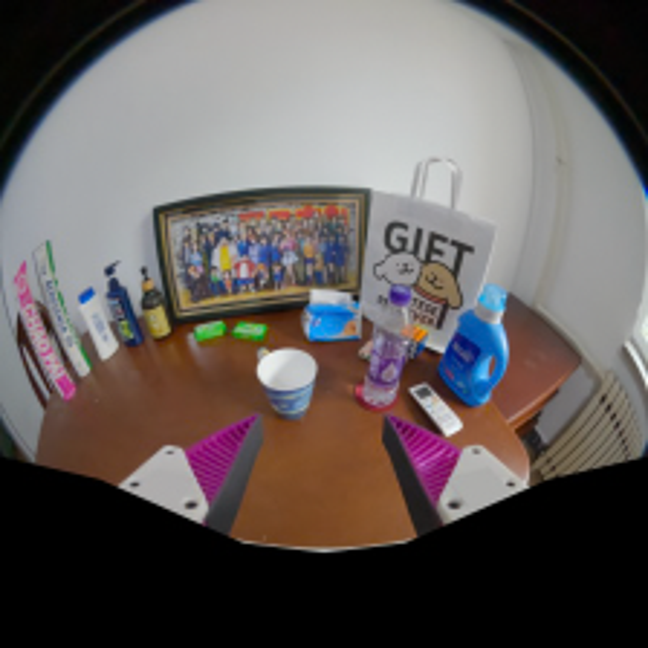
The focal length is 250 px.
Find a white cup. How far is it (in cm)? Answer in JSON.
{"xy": [287, 380], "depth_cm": 43.3}
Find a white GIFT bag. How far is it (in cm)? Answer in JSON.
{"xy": [423, 256], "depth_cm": 51.8}
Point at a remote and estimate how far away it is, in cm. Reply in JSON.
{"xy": [435, 409], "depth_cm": 43.5}
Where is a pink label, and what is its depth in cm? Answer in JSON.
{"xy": [386, 348], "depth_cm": 37.0}
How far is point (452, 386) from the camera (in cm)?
48.8
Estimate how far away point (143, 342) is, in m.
0.58
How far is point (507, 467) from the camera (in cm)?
31.9
